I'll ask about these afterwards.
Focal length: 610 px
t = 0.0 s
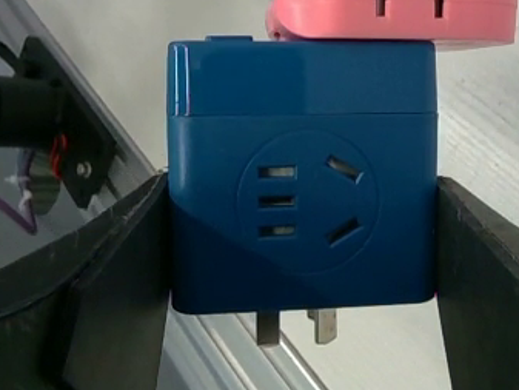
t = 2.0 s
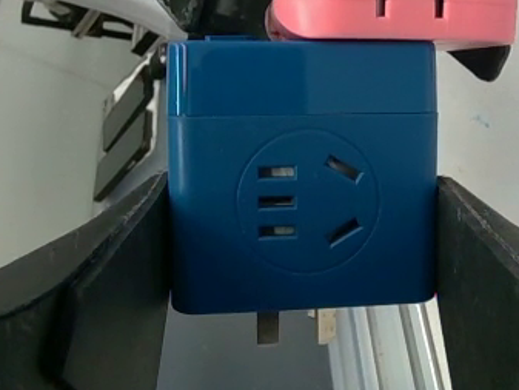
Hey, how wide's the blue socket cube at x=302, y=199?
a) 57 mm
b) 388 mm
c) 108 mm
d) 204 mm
a)
